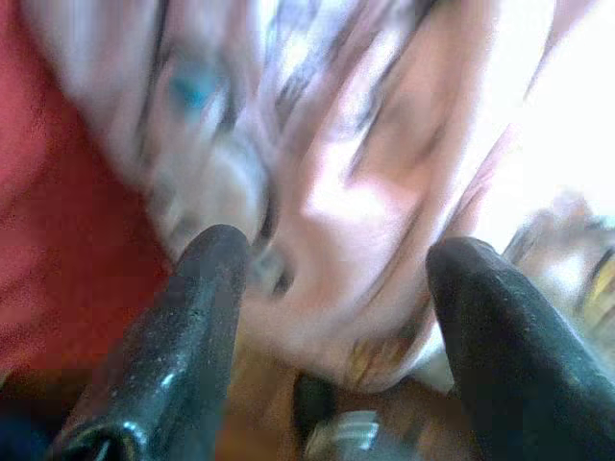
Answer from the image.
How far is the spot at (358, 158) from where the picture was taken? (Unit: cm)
approx. 22.7 centimeters

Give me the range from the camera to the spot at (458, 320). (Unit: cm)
approx. 8.4 centimeters

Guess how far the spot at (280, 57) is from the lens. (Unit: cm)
approx. 22.8 centimeters

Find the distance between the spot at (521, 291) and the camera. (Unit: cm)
approx. 7.0 centimeters

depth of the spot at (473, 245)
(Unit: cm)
approx. 9.0 centimeters

